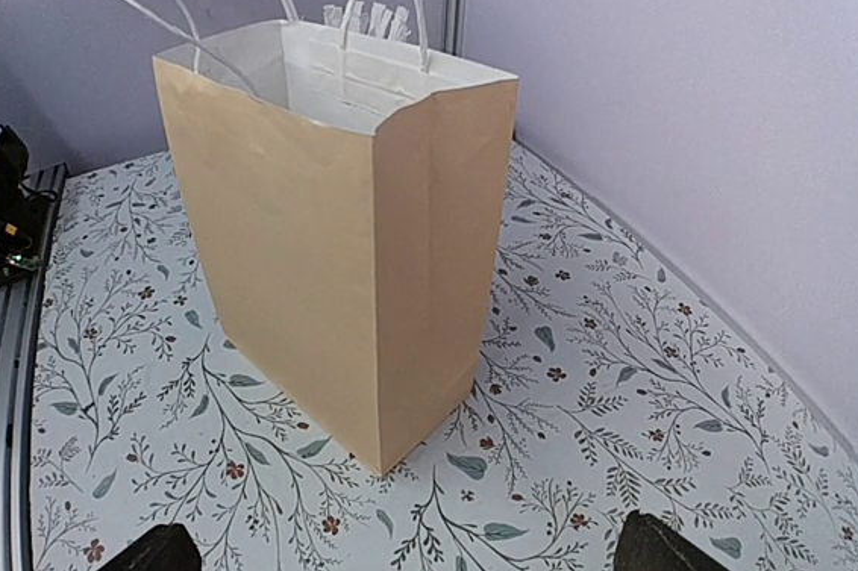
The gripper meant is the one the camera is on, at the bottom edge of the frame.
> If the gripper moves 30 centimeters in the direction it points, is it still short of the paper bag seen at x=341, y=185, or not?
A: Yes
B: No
B
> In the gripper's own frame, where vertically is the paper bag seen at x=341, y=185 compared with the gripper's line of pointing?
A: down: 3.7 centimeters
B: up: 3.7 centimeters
B
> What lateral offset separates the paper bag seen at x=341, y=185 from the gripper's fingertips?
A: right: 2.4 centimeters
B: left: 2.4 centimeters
B
